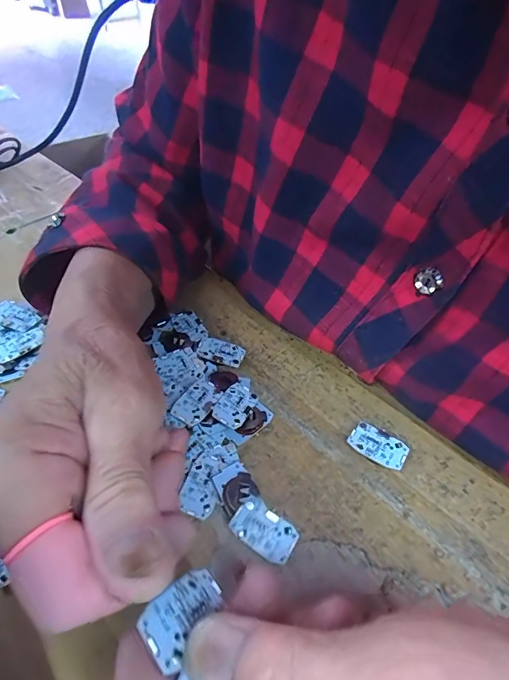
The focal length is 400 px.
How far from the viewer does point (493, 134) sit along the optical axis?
0.146m

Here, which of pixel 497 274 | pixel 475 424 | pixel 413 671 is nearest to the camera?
pixel 413 671

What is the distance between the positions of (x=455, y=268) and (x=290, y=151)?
9.9 cm

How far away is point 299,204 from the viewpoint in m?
0.222

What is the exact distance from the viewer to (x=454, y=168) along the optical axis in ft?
0.524

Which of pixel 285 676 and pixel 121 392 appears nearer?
pixel 285 676

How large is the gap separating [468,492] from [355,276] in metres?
0.125

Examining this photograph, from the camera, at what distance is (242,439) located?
22.4 cm

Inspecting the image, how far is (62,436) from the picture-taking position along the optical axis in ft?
0.429

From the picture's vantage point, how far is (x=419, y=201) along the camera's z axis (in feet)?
0.572

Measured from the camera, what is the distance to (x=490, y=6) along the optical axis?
0.427 ft

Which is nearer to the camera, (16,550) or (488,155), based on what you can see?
(16,550)

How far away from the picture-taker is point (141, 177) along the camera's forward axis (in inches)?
11.45

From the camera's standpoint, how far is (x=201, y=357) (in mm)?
258

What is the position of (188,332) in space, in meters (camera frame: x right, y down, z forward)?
(-0.045, -0.005, 0.276)

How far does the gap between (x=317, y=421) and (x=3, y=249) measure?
0.303 meters

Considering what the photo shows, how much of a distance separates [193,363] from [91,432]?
0.120 meters

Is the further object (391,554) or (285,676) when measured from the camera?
(391,554)

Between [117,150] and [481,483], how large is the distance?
1.063 ft

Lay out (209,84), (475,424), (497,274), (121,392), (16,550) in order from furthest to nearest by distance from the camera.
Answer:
(209,84) > (475,424) > (497,274) > (121,392) > (16,550)

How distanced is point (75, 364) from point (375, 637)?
0.121 meters

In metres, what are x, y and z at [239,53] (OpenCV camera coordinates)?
(-0.008, -0.149, 0.210)

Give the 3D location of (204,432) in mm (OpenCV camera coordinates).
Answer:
(-27, 51, 221)
